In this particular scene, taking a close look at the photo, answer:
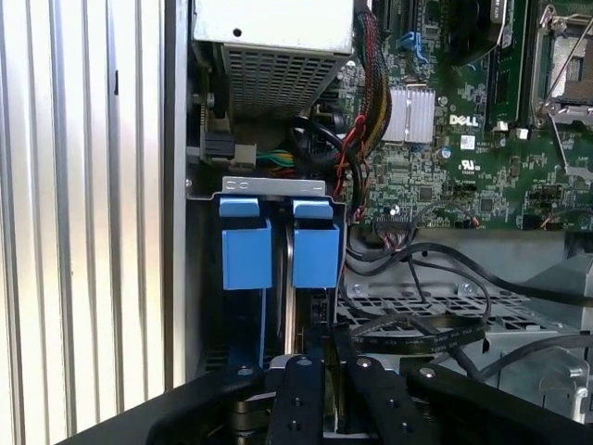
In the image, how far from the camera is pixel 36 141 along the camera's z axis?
0.935 feet

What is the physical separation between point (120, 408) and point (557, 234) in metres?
0.43

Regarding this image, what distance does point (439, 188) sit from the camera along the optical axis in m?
0.31

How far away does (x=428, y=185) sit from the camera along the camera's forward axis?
1.011 feet

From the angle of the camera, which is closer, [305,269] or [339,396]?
[339,396]

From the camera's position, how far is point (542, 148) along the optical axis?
322 mm

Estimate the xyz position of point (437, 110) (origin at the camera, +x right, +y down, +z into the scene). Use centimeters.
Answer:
(11.8, -9.7, 30.3)

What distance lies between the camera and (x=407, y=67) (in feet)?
0.97

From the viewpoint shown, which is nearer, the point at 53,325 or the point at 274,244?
the point at 274,244

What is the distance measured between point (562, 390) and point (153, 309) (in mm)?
289

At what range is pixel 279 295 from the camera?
0.17 m

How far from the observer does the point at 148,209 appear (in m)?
0.30

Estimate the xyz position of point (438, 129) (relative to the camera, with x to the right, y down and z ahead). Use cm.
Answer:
(11.9, -8.2, 30.4)

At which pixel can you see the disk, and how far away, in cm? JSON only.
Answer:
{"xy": [289, 278], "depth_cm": 16.5}

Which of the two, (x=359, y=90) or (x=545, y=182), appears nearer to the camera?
(x=359, y=90)

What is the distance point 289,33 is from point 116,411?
1.071 feet

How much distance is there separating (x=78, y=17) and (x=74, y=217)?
0.514 ft

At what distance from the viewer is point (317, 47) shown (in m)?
0.14
